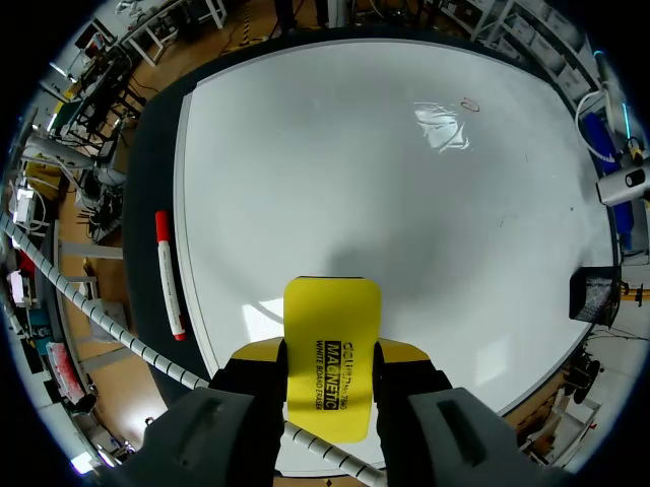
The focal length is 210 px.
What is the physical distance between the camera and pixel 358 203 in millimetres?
184

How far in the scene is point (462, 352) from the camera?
169 millimetres

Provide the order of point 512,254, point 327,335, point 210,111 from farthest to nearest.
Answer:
point 210,111 > point 512,254 > point 327,335

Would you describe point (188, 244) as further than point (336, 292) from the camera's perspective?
Yes

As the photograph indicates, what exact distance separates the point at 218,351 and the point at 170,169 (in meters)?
0.221

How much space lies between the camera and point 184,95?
209 millimetres

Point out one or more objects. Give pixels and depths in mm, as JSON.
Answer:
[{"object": "yellow eraser", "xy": [331, 356], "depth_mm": 91}]

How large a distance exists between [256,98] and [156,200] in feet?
0.571

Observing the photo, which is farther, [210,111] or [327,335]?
[210,111]

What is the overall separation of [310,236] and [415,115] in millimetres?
177

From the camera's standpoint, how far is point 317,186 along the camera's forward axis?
0.186 m

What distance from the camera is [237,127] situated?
19.6cm

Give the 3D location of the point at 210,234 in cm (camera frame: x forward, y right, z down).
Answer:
(18.7, -11.8, -1.3)

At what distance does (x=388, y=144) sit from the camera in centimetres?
18.8

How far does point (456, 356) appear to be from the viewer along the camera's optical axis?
0.169 meters

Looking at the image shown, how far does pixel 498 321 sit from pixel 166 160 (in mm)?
441

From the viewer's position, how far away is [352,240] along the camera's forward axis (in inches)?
7.15

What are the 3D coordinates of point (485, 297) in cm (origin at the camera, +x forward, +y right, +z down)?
(17.2, 15.9, 5.0)
